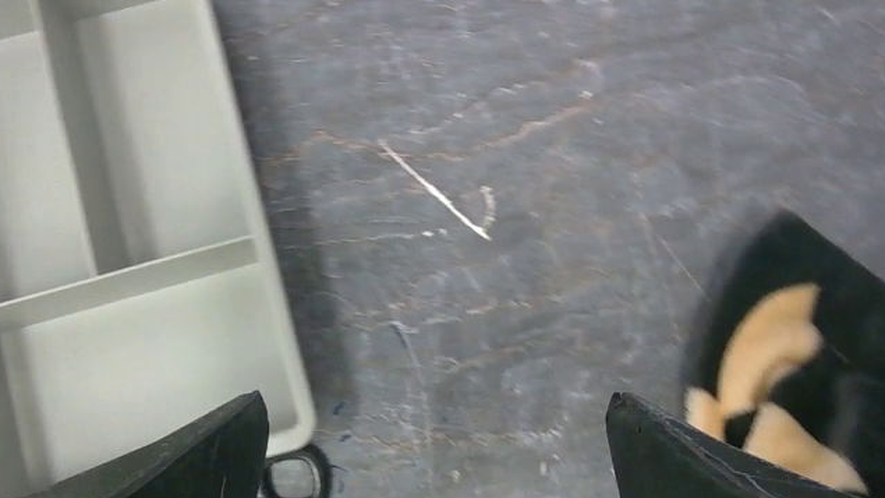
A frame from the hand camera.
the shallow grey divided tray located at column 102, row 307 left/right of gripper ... left
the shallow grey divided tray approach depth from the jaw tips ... 10.3 centimetres
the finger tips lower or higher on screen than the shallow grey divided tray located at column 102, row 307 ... lower
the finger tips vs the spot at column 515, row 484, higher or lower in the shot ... higher
